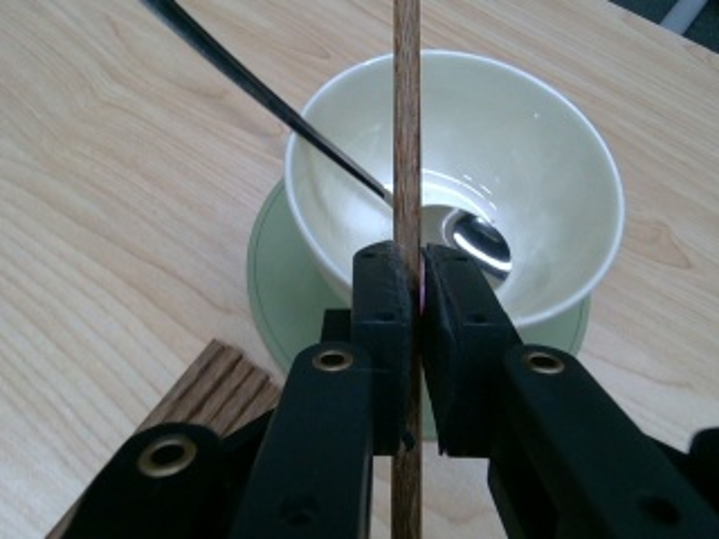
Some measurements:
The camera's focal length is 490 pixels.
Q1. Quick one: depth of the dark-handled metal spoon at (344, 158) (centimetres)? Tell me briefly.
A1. The dark-handled metal spoon at (344, 158) has a depth from the camera of 18.6 cm.

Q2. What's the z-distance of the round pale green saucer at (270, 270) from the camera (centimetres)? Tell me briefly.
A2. In camera coordinates, the round pale green saucer at (270, 270) has a depth of 22.4 cm.

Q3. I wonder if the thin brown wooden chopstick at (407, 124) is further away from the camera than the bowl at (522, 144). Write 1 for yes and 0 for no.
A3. 0

